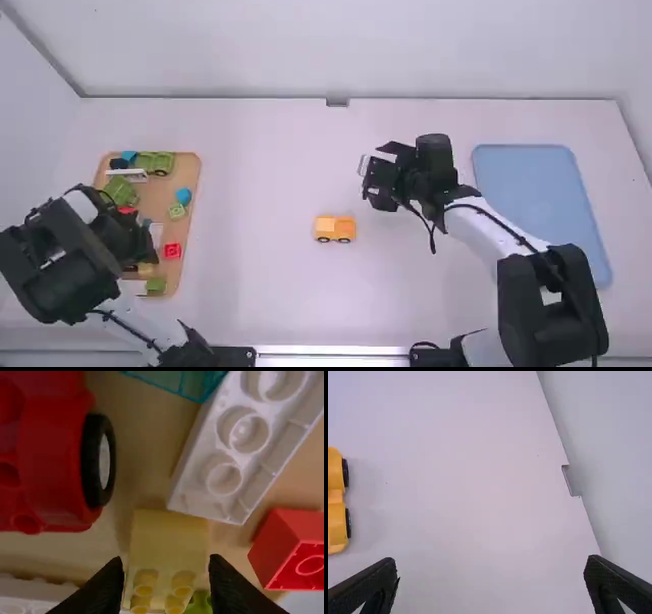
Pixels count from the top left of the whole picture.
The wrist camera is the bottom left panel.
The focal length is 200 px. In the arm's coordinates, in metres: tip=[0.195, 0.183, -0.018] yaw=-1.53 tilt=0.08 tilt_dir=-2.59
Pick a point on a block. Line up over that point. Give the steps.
Block: at (169, 543)
Spot straight below the gripper: (167, 566)
Error right in the picture ≈ 0.001 m
Error up in the picture ≈ 0.021 m
Picture right, in the arm's axes = (cos(yaw), sin(yaw)) = (cos(-1.53), sin(-1.53)) = (0.041, -0.999)
Picture up, in the arm's axes = (-sin(yaw), cos(yaw)) = (0.999, 0.041)
Move = error right × picture right + error up × picture up = 0.001 × (0.041, -0.999) + 0.021 × (0.999, 0.041) = (0.021, 0.000) m
Goal = tip + move = (0.195, 0.183) + (0.021, 0.000) = (0.216, 0.183) m
Length of the move = √(0.021² + 0.000²) = 0.021 m
Already lined up (within 0.02 m)? 0.021 ≥ 0.02, so no
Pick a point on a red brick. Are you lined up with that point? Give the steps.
Red brick: at (273, 543)
Spot straight below the gripper: (167, 566)
Error right in the picture ≈ 0.047 m
Error up in the picture ≈ 0.015 m
Picture right, in the arm's axes = (cos(yaw), sin(yaw)) = (cos(-1.53), sin(-1.53)) = (0.041, -0.999)
Picture up, in the arm's axes = (-sin(yaw), cos(yaw)) = (0.999, 0.041)
Move = error right × picture right + error up × picture up = 0.047 × (0.041, -0.999) + 0.015 × (0.999, 0.041) = (0.017, -0.046) m
Goal = tip + move = (0.195, 0.183) + (0.017, -0.046) = (0.212, 0.137) m
Length of the move = √(0.017² + (-0.046)²) = 0.049 m
Lined up (within 0.02 m)? 0.049 ≥ 0.02, so no
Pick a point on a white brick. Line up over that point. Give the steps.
White brick: at (197, 493)
Spot straight below the gripper: (167, 566)
Error right in the picture ≈ 0.012 m
Error up in the picture ≈ 0.041 m
Picture right, in the arm's axes = (cos(yaw), sin(yaw)) = (cos(-1.53), sin(-1.53)) = (0.041, -0.999)
Picture up, in the arm's axes = (-sin(yaw), cos(yaw)) = (0.999, 0.041)
Move = error right × picture right + error up × picture up = 0.012 × (0.041, -0.999) + 0.041 × (0.999, 0.041) = (0.041, -0.010) m
Goal = tip + move = (0.195, 0.183) + (0.041, -0.010) = (0.236, 0.173) m
Length of the move = √(0.041² + (-0.010)²) = 0.042 m
Already lined up (within 0.02 m)? 0.042 ≥ 0.02, so no
